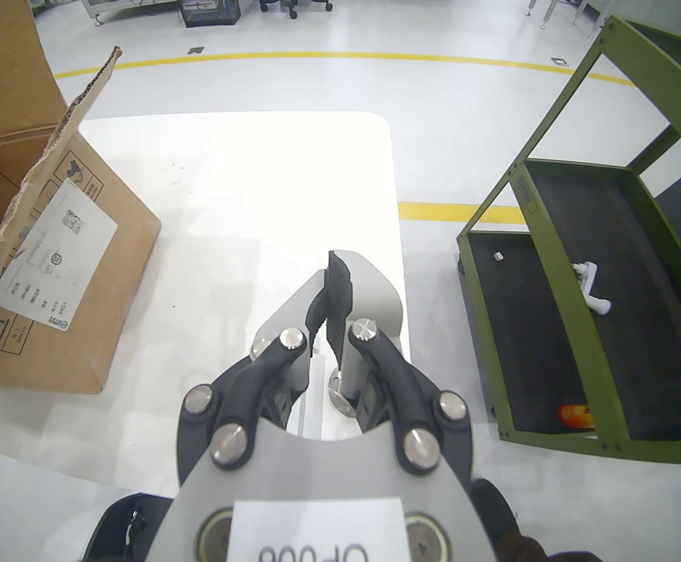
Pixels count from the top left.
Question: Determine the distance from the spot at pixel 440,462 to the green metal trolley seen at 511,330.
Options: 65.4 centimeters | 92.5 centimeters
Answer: 92.5 centimeters

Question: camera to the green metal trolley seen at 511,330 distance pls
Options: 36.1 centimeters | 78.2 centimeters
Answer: 78.2 centimeters

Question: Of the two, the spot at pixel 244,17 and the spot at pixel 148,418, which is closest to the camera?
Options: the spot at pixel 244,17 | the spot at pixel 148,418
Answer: the spot at pixel 148,418

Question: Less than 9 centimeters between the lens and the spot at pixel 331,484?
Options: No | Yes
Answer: Yes

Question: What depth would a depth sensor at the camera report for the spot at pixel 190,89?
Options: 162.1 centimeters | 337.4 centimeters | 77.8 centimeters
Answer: 162.1 centimeters

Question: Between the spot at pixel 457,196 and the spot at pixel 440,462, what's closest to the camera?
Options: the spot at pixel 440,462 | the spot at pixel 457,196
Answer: the spot at pixel 440,462

